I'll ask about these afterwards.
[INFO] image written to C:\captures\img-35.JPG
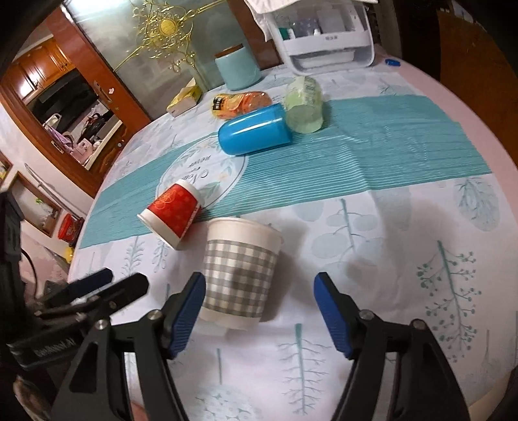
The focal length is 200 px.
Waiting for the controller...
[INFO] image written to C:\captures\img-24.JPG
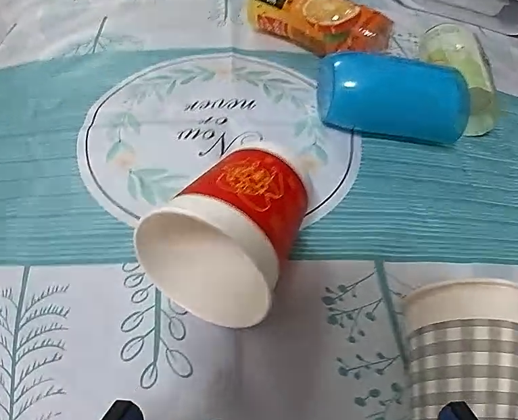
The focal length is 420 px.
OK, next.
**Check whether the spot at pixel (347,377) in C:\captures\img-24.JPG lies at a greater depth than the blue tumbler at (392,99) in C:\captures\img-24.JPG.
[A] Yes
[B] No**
[B]

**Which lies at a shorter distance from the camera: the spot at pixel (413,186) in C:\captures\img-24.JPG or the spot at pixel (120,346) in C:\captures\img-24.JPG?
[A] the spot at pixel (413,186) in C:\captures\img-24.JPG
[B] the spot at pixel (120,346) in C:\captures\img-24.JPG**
[B]

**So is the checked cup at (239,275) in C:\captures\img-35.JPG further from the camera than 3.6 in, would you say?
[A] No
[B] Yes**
[B]

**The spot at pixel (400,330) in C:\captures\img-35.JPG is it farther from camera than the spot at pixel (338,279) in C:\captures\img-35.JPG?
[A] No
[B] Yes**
[A]

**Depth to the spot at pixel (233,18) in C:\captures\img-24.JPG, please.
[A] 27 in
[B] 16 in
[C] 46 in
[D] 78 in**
[B]

